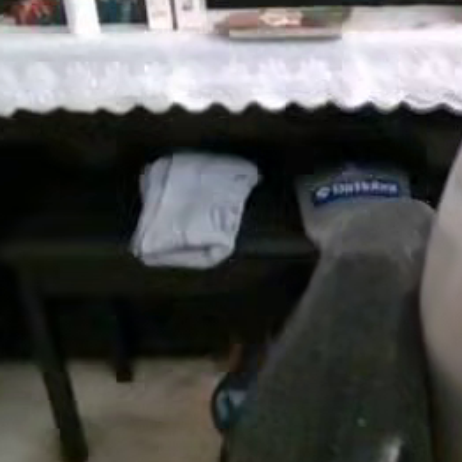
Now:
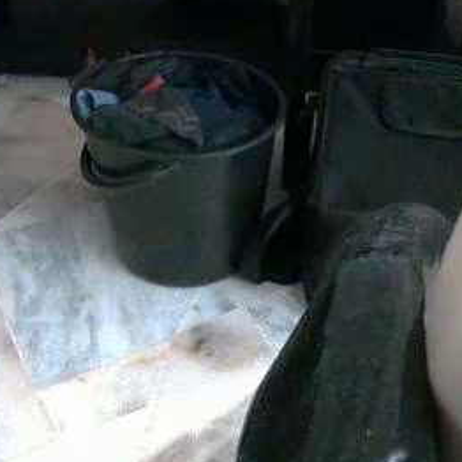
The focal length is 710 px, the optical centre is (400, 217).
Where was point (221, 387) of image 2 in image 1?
out of view
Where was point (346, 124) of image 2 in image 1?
out of view
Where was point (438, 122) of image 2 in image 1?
out of view
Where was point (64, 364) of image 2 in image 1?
out of view
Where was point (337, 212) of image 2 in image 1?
out of view
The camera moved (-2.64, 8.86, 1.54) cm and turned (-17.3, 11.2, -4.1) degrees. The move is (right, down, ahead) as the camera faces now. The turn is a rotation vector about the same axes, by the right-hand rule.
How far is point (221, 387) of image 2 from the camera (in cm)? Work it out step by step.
Same point in image 1: out of view, so can't triangulate
Depth: about 91.8 cm
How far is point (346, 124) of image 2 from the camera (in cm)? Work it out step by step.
Same point in image 1: out of view, so can't triangulate
Depth: about 104.4 cm
